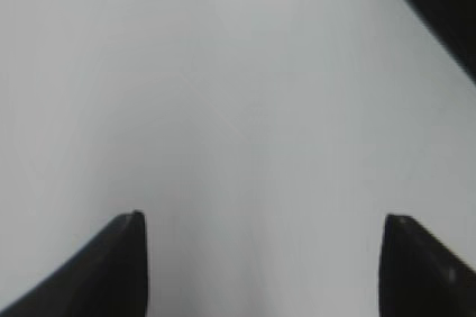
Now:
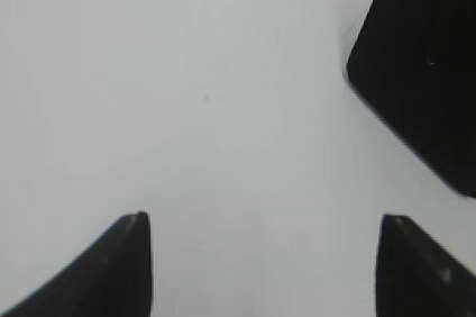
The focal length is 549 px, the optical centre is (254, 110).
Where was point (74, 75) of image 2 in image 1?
out of view
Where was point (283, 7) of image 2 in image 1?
out of view
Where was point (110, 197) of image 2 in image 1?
[97, 101]
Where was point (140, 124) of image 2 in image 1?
[128, 9]
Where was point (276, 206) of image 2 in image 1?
[286, 114]
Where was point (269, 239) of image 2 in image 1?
[277, 154]
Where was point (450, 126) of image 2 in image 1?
out of view
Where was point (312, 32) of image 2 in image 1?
out of view
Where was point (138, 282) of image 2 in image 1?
on the gripper
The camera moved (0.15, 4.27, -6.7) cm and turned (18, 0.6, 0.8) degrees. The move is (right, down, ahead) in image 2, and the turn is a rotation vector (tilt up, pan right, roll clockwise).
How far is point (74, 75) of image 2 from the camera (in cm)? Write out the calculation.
Match in image 1: out of view, so can't triangulate
Depth by eye ≈ 49.8 cm
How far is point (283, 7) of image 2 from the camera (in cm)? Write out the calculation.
Match in image 1: out of view, so can't triangulate
Depth by eye ≈ 59.1 cm
